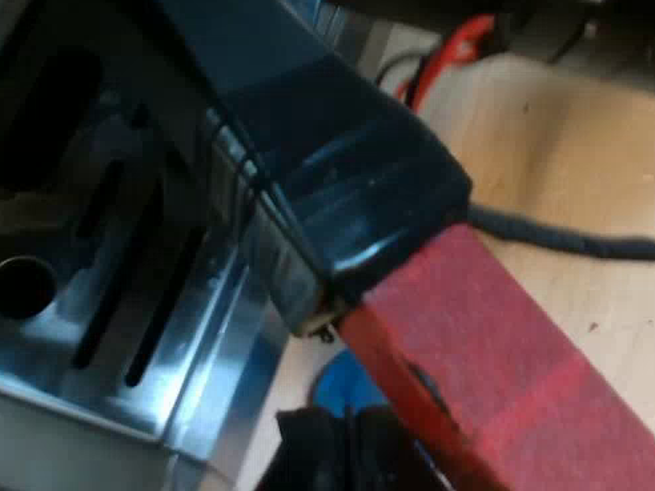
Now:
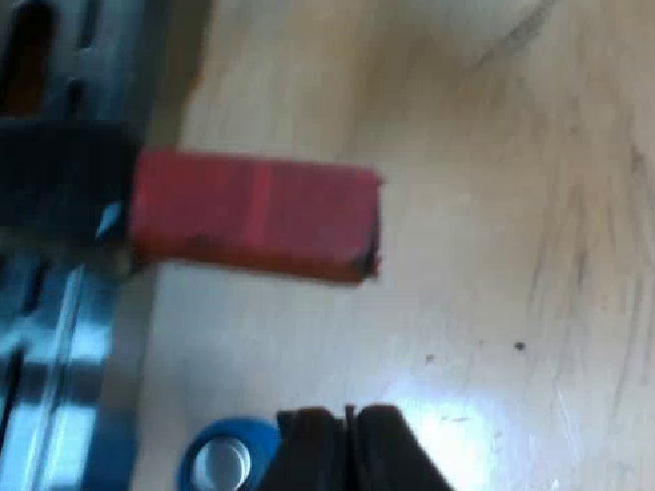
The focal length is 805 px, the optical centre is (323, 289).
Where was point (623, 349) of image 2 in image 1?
out of view
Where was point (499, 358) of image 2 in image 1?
out of view
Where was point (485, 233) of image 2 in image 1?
out of view
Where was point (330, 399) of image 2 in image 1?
hidden
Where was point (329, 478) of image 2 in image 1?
on the gripper
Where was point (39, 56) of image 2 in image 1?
out of view
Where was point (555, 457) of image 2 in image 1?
out of view
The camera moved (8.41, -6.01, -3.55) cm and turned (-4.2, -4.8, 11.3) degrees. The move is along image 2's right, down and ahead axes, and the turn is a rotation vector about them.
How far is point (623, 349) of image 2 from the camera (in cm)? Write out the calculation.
In image 1: out of view, so can't triangulate
Depth by eye ≈ 34.1 cm
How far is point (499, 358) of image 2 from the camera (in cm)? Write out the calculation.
In image 1: out of view, so can't triangulate
Depth by eye ≈ 34.0 cm
